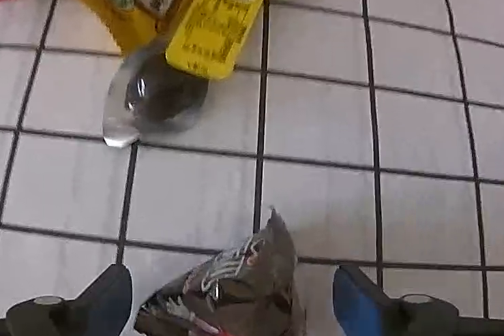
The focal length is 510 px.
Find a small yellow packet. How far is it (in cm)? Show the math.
Location: (213, 29)
Opposite edges: (187, 11), (246, 39)
Size in the image = √((246 - 187)² + (39 - 11)²) = 65 px
Physical size ≈ 2.6 cm
Distance from the camera = focal length × physical size / size in the image = 510 × 2.6 / 65 = 20.4 cm
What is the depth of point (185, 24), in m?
0.195
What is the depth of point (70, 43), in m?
0.204
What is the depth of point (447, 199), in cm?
19.7
